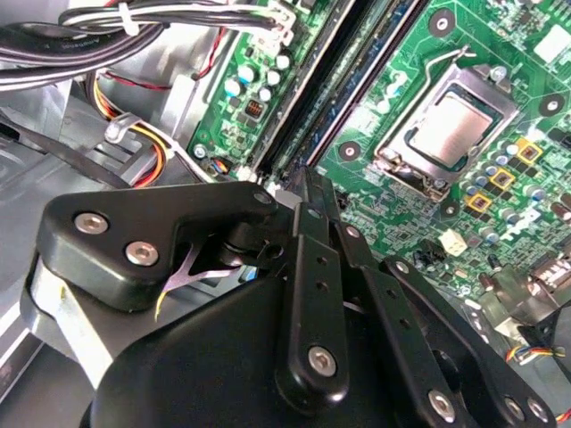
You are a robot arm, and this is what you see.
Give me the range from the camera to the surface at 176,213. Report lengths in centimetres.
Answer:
approx. 9.0 cm
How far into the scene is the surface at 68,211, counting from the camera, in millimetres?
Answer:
approx. 74 mm
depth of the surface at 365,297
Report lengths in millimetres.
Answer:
approx. 96 mm
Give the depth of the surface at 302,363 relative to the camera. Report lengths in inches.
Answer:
approx. 2.5 in
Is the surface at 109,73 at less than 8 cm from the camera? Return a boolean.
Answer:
false
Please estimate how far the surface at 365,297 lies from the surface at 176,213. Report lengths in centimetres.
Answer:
approx. 5.5 cm
